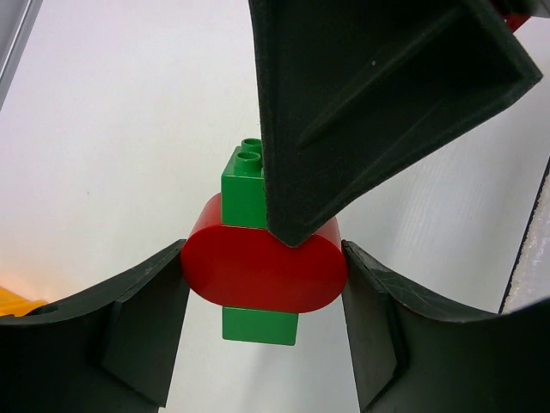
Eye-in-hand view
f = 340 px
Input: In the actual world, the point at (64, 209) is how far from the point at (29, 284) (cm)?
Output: 11.2 centimetres
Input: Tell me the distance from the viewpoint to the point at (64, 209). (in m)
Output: 0.448 metres
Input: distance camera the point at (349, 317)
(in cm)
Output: 12.5 centimetres
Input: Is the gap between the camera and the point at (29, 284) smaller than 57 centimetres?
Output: Yes
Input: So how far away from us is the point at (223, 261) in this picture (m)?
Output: 0.125 metres
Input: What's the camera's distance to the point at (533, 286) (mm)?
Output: 344 millimetres
